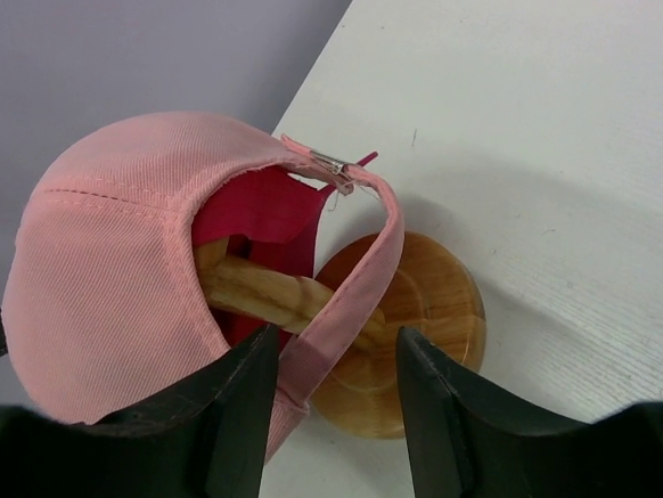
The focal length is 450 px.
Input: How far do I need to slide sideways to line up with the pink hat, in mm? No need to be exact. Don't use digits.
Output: Left seventy-three millimetres.
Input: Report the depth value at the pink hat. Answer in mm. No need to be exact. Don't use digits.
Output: One hundred forty-nine millimetres.
